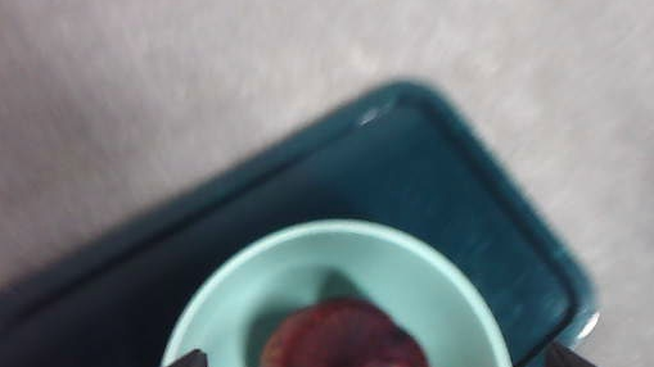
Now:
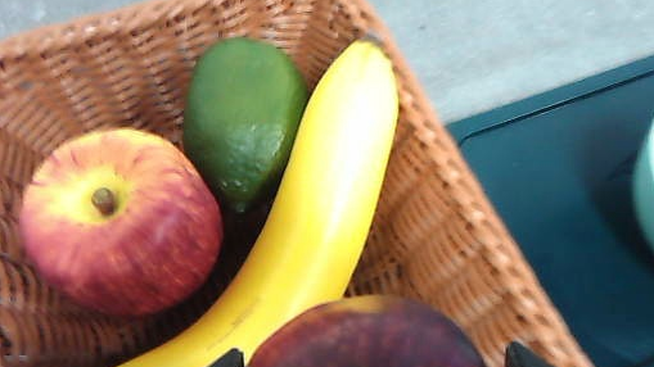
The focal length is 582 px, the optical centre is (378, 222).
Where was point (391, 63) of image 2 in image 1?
out of view
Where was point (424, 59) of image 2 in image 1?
out of view
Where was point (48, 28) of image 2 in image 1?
out of view
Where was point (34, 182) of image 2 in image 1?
out of view
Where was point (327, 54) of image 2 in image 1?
out of view
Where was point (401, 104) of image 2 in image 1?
out of view
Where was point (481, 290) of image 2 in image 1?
out of view
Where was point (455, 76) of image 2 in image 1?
out of view
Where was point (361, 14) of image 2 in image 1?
out of view
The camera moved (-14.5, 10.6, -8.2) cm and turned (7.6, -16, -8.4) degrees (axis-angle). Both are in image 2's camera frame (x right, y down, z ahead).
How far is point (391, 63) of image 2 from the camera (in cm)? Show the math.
Match in image 1: out of view, so can't triangulate
Estimated depth ≈ 26.3 cm
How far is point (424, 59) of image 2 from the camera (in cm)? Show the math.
Match in image 1: out of view, so can't triangulate
Estimated depth ≈ 35.0 cm
